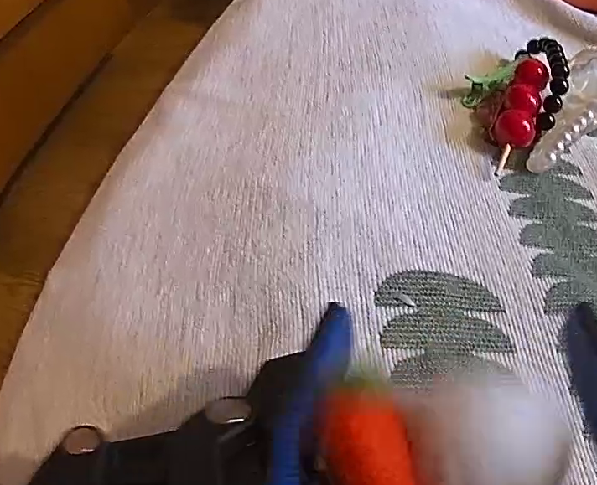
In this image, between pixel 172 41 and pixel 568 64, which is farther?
pixel 172 41

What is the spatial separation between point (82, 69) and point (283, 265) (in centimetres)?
97.2

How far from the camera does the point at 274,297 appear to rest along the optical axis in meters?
0.190

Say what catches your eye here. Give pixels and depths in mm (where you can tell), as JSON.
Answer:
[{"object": "orange felt carrot", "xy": [379, 475], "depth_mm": 82}, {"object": "black bead bracelet", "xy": [557, 74]}, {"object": "red bead skewer", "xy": [521, 101], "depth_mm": 221}, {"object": "patterned bedspread", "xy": [280, 138], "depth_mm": 251}, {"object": "white pompom", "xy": [497, 451]}]

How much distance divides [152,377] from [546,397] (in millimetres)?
137

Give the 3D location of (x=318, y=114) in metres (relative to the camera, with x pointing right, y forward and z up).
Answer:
(0.009, 0.258, 0.065)

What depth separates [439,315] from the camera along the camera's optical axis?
176 mm

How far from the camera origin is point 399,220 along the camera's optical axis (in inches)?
8.12

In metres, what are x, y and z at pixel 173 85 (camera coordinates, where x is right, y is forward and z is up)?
(-0.091, 0.340, 0.103)

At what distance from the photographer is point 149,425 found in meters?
0.169

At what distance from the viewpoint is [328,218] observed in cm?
21.1

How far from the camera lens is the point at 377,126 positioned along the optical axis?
24.5 cm

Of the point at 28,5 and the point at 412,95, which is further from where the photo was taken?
the point at 28,5

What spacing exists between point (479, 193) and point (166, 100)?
8.38 inches

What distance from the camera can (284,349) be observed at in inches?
6.87

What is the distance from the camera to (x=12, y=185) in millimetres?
942

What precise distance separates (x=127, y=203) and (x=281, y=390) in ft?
0.597

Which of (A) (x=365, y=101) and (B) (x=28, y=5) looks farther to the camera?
(B) (x=28, y=5)
